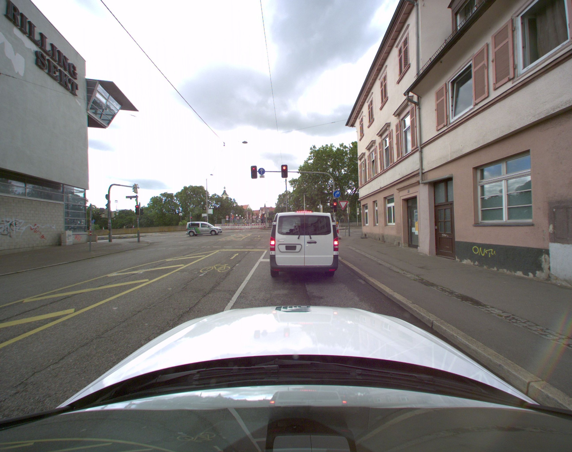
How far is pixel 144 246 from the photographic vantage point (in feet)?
56.7

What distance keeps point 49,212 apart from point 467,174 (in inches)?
1036

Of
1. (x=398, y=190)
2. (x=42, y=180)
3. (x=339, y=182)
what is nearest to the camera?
(x=398, y=190)

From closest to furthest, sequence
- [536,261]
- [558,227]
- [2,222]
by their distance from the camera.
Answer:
[558,227], [536,261], [2,222]

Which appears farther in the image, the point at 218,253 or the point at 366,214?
the point at 366,214

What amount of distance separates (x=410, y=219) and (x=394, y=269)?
17.6ft

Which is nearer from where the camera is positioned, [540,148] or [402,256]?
[540,148]

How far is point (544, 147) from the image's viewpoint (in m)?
4.95

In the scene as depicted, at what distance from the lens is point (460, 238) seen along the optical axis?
7.36 metres

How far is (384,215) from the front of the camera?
13.9 meters

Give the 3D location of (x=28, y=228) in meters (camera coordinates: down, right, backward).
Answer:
(0.27, -18.12, -14.83)

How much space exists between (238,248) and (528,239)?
40.6ft

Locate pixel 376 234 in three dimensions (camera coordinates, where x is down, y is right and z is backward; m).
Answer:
(0.69, 5.93, -14.73)

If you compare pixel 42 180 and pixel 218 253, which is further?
pixel 42 180

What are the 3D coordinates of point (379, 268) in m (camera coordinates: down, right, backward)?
(1.45, 3.01, -7.23)

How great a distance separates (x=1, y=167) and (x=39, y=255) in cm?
532

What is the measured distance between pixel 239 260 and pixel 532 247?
9.19 meters

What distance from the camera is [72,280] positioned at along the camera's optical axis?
624 centimetres

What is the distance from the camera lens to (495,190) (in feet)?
20.6

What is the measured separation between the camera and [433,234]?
8932 mm

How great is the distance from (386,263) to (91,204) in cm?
2531

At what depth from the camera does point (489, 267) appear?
635 cm

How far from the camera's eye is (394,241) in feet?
39.1
